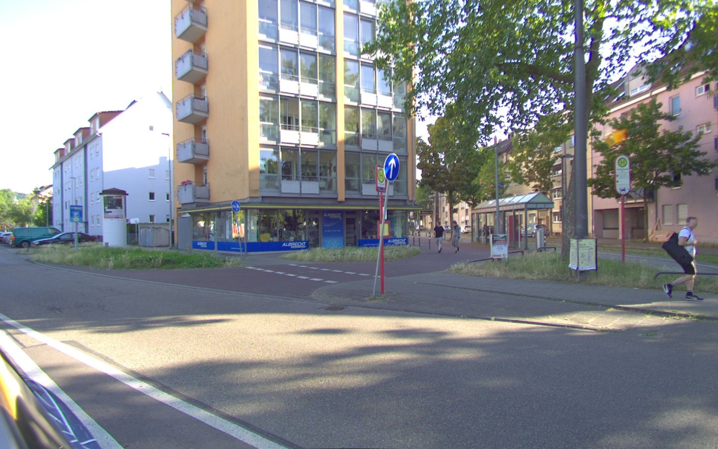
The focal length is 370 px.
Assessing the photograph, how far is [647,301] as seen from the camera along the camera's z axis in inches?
291

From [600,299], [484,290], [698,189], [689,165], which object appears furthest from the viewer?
[698,189]

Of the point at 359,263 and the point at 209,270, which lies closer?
the point at 209,270

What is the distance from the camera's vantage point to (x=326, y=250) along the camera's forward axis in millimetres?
19289

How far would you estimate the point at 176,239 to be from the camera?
28.4m

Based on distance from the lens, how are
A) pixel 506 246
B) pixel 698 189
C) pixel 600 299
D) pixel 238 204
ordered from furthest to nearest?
pixel 698 189, pixel 238 204, pixel 506 246, pixel 600 299

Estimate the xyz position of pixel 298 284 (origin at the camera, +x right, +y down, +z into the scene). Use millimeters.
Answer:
(-1636, 1766, 11109)

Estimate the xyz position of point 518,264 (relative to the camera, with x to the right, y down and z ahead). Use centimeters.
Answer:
(580, 141, 1309)

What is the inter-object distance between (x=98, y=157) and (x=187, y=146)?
27.4 m

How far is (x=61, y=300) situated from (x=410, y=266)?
36.3 ft

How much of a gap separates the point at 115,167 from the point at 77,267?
31975 mm

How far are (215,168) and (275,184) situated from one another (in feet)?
15.1

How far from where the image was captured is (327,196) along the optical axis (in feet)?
71.8

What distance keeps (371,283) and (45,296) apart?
833cm

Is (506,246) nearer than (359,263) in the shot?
Yes

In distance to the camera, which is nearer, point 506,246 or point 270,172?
point 506,246

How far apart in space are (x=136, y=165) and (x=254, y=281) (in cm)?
4151

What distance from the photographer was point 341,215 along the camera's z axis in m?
23.8

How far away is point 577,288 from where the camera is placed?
30.5ft

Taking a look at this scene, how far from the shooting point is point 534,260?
1394cm

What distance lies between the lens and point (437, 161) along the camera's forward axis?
3269 centimetres

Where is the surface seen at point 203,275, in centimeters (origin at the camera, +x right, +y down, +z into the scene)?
(-517, 177, 1285)

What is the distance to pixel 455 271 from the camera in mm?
12965
